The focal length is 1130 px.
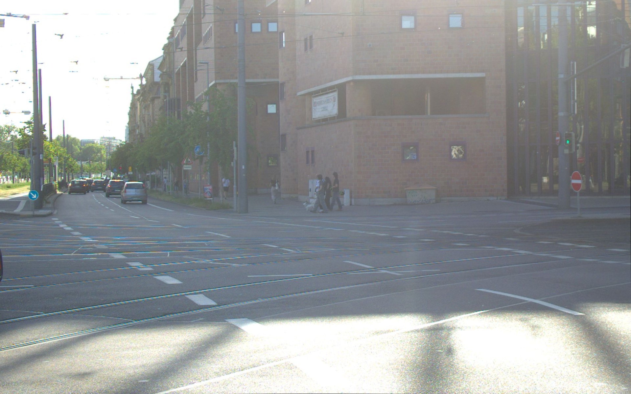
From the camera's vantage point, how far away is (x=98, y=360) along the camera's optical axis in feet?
32.1

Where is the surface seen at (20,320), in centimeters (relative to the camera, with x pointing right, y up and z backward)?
(-338, -147, -1302)

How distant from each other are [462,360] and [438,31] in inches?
1920

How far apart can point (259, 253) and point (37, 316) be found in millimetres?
9594

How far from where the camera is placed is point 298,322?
11.8 meters

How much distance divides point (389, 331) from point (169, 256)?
38.1ft

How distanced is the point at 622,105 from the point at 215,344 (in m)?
53.2

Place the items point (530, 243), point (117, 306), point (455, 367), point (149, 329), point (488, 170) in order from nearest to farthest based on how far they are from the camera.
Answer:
1. point (455, 367)
2. point (149, 329)
3. point (117, 306)
4. point (530, 243)
5. point (488, 170)

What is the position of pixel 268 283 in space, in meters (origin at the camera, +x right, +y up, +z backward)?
(-0.67, -1.34, -16.69)

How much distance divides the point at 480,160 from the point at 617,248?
1380 inches

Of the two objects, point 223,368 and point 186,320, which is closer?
point 223,368

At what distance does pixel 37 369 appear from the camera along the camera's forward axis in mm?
9559

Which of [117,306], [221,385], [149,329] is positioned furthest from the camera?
[117,306]

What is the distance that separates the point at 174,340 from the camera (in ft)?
35.7

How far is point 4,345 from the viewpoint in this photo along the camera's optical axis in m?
11.2

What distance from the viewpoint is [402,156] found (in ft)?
187

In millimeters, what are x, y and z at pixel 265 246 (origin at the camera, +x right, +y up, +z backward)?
(-1055, -1178, -24760)

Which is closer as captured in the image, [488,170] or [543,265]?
[543,265]

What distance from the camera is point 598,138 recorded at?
55270 mm

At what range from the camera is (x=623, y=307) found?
12.6 metres

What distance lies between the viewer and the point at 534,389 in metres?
8.17

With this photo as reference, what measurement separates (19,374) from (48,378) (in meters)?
0.55

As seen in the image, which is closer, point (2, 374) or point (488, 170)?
point (2, 374)
